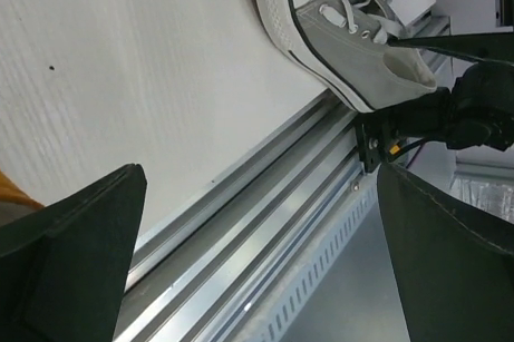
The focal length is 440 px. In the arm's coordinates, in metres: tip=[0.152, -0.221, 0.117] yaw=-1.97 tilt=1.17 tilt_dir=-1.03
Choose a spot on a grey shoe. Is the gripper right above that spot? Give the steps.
Grey shoe: pixel (329, 17)
Going straight down, the gripper lands at: (85, 154)
Offset right in the image: about 0.170 m
Offset up in the image: about 0.088 m
Image right, in the arm's axes = (cos(yaw), sin(yaw)) = (cos(-1.97), sin(-1.97)) = (-0.389, -0.921)
Image up, in the arm's axes = (-sin(yaw), cos(yaw)) = (0.921, -0.389)
Move = offset right * image right + offset up * image up = 0.170 * (-0.389, -0.921) + 0.088 * (0.921, -0.389) = (0.015, -0.191) m
Goal = tip + move = (0.152, -0.221) + (0.015, -0.191) = (0.167, -0.412) m
Distance to move = sqrt(0.015^2 + (-0.191)^2) = 0.192 m
Lined up (within 0.02 m)? 0.192 >= 0.02, so no
